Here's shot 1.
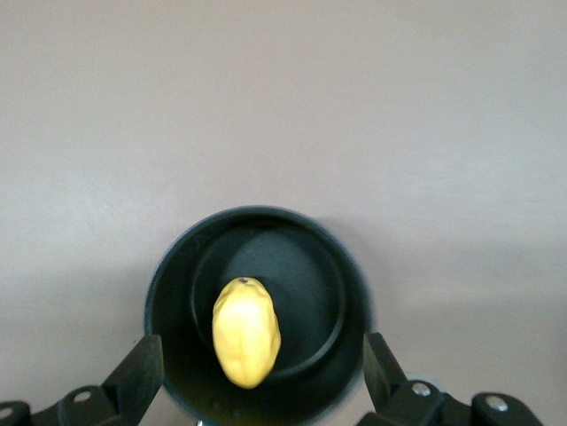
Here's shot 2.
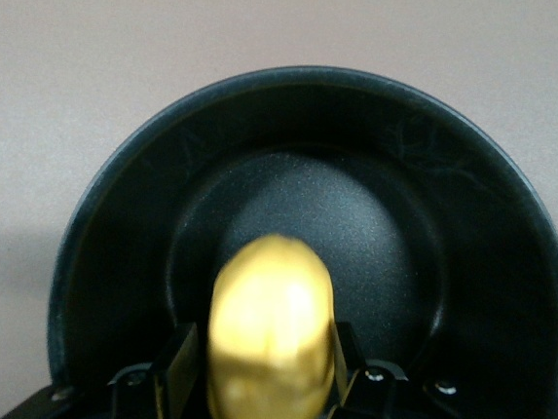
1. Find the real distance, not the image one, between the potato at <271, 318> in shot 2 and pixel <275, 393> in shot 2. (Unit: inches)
1.0 inches
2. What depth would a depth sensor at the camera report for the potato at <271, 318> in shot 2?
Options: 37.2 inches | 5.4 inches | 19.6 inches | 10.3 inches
5.4 inches
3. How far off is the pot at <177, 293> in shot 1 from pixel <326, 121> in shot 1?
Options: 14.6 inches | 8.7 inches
8.7 inches
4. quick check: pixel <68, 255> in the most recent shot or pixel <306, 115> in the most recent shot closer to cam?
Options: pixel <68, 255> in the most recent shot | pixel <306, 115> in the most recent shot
pixel <68, 255> in the most recent shot
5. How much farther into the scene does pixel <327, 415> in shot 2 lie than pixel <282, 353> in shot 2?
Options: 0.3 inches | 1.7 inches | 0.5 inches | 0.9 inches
0.9 inches
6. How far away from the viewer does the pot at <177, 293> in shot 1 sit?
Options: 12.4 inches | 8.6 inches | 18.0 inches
12.4 inches
